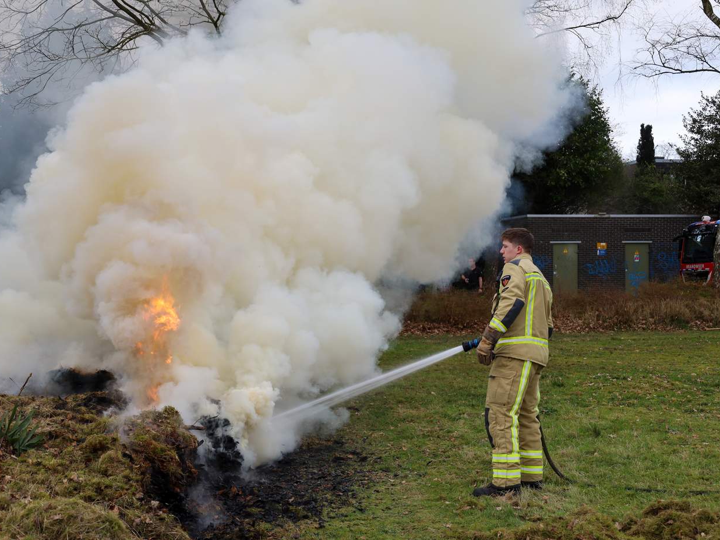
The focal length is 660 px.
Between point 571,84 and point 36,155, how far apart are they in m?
9.97

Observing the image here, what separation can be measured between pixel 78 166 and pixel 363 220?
11.3 feet

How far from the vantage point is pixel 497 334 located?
560 centimetres

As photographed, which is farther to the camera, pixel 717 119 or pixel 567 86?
pixel 717 119

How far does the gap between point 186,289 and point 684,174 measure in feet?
93.4

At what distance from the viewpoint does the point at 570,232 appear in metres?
25.1

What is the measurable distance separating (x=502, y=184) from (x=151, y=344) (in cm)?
614

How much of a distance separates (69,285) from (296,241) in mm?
2515

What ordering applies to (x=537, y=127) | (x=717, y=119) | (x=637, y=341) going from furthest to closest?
1. (x=717, y=119)
2. (x=637, y=341)
3. (x=537, y=127)

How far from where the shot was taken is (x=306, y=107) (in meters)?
8.22

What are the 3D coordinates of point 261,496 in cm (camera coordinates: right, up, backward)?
(-85, -196, -565)

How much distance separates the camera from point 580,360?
12.4 metres

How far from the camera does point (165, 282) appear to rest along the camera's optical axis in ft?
20.5

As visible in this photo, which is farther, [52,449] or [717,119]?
[717,119]

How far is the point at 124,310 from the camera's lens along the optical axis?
20.2 feet

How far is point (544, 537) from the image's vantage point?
4.55 meters

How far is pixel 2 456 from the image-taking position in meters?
4.73

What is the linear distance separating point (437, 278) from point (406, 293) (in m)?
1.60

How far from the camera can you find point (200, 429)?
18.6 feet

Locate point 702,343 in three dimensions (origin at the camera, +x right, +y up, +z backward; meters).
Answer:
(7.35, -1.59, -14.22)

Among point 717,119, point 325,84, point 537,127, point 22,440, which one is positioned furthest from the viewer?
point 717,119

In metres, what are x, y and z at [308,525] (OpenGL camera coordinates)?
(-0.40, -1.99, -5.11)

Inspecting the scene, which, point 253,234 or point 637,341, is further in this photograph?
point 637,341
